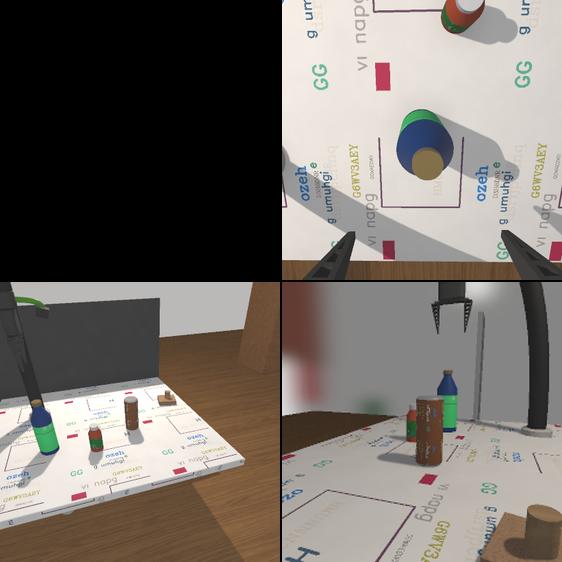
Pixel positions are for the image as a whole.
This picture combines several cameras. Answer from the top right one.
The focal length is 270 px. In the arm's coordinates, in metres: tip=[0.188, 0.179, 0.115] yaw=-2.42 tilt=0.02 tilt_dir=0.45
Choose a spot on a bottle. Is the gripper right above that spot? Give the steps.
Bottle: at (426, 140)
Going straight down, the gripper lands at: (421, 169)
Gap right in the picture ≈ 0.007 m
Gap up in the picture ≈ 0.022 m
Picture right, in the arm's axes = (cos(yaw), sin(yaw)) = (cos(-2.42), sin(-2.42)) = (-0.751, -0.661)
Picture up, in the arm's axes = (-sin(yaw), cos(yaw)) = (0.661, -0.751)
Move = gap right · picture right + gap up · picture up = 0.007 · (-0.751, -0.661) + 0.022 · (0.661, -0.751) = (0.009, -0.021) m
Goal = tip + move = (0.188, 0.179) + (0.009, -0.021) = (0.197, 0.158) m
Distance to move = √(0.009² + (-0.021)²) = 0.023 m
Lined up (within 0.02 m)? 0.023 ≥ 0.02, so no
